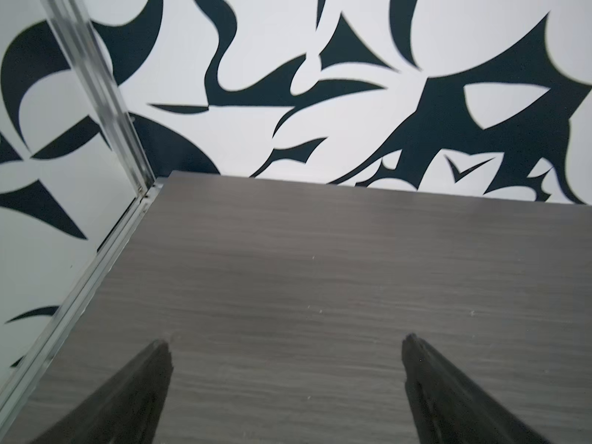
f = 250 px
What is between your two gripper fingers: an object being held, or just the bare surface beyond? Just the bare surface
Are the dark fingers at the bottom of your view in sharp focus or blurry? Blurry
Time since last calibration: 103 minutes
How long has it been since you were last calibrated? It has been 103 minutes since my last calibration.
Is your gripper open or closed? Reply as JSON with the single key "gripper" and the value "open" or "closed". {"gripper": "open"}
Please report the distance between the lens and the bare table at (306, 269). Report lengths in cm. 34.2
